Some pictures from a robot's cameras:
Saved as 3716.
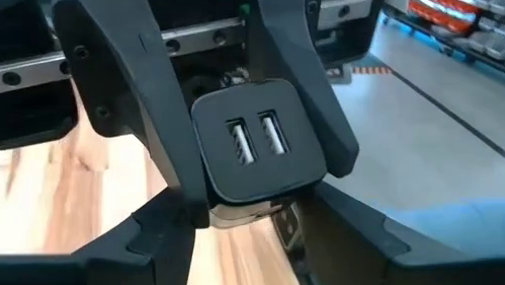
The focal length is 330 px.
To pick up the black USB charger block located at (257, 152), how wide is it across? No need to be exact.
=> 1 in.
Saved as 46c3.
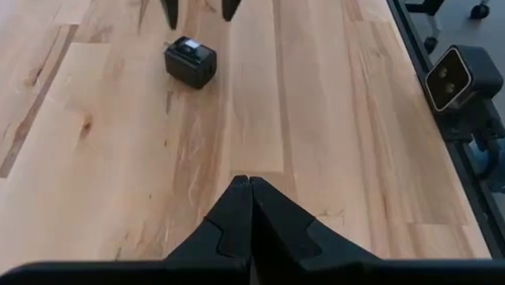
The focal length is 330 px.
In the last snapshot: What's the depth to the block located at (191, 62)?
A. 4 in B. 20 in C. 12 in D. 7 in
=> C. 12 in
